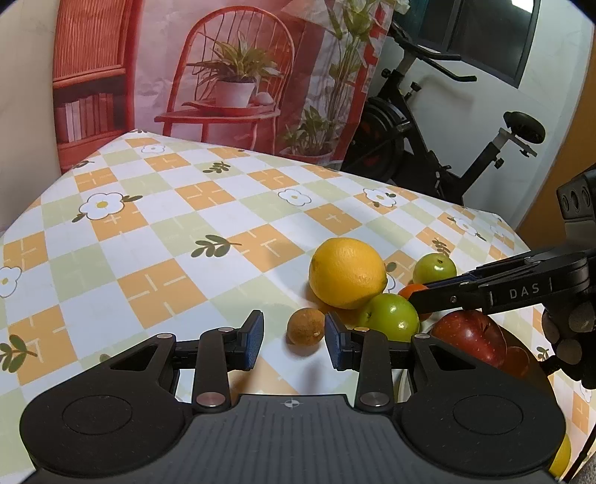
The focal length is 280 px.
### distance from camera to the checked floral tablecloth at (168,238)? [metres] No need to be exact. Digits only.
0.25

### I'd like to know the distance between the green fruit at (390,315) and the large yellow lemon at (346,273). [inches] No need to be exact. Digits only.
2

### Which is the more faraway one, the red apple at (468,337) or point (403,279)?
point (403,279)

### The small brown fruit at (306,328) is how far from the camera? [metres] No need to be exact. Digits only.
0.18

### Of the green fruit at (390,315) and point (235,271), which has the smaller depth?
green fruit at (390,315)

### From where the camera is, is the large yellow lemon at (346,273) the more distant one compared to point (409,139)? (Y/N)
N

